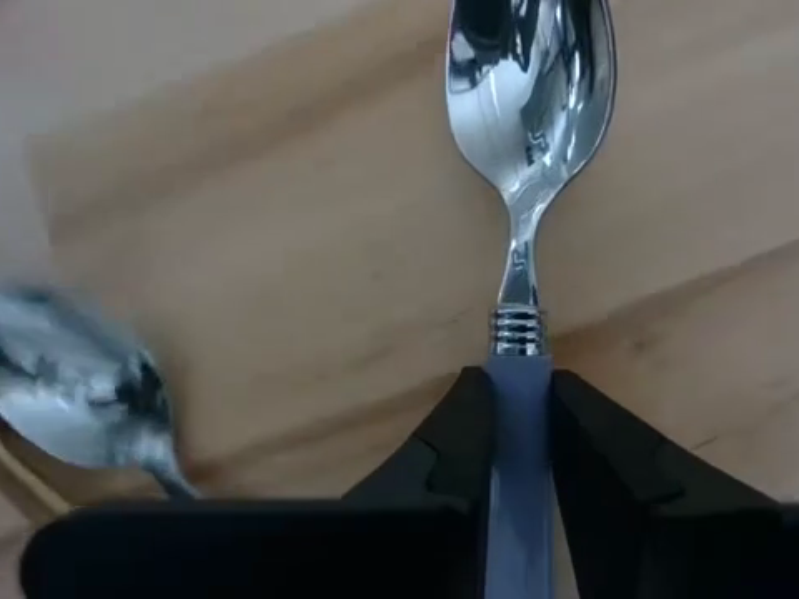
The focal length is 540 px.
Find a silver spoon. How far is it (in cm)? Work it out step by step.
Pixel: (62, 371)
Opposite edges: (44, 451), (120, 329)
Size in pixels = sqrt((120 - 44)^2 + (451 - 329)^2) = 144 px
Physical size ≈ 3.1 cm
Distance from the camera = focal length * physical size / size in pixels = 540 * 3.1 / 144 = 11.6 cm
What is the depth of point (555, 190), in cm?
10.8
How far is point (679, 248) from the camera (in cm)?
12.3
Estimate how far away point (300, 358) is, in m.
0.127
